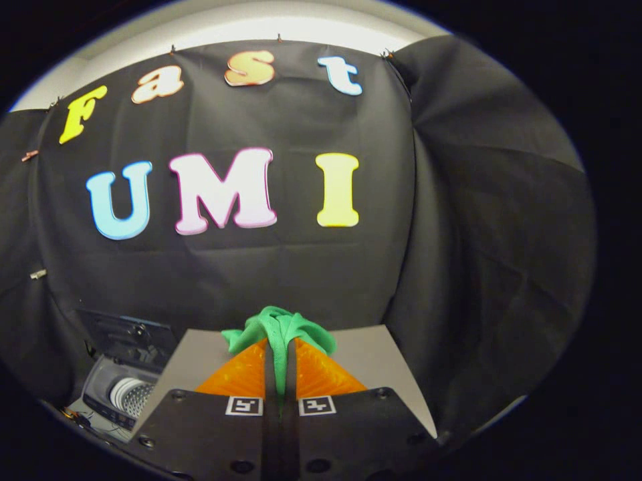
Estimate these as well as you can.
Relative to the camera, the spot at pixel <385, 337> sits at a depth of 338 mm.
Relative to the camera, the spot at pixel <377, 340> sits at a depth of 330 mm.
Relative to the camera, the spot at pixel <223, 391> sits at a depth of 67 mm.
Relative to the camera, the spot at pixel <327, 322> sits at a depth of 900 mm.
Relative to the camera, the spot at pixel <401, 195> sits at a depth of 832 mm.
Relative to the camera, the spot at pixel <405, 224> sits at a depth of 864 mm.
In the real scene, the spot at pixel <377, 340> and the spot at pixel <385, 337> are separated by 18 mm, point to point.
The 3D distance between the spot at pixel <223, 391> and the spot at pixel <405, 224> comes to 902 mm.
